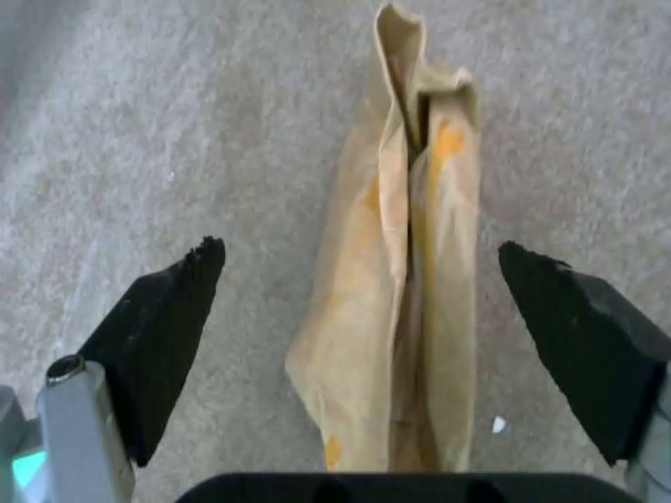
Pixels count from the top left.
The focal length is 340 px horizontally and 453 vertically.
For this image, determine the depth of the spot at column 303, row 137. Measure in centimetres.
23.1 cm from the camera.
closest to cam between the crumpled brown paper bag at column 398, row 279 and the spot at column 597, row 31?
The crumpled brown paper bag at column 398, row 279 is closest.
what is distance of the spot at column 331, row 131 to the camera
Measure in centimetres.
Looks like 22.7 cm.
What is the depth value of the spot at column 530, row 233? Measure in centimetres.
About 19.0 cm.
